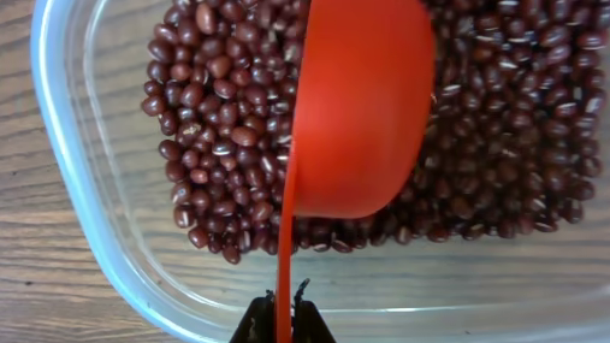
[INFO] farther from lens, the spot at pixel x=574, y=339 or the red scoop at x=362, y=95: spot at pixel x=574, y=339
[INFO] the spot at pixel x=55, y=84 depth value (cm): 8.9
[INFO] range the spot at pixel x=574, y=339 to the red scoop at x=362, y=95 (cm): 15.9
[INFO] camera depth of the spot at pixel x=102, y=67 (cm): 16.4
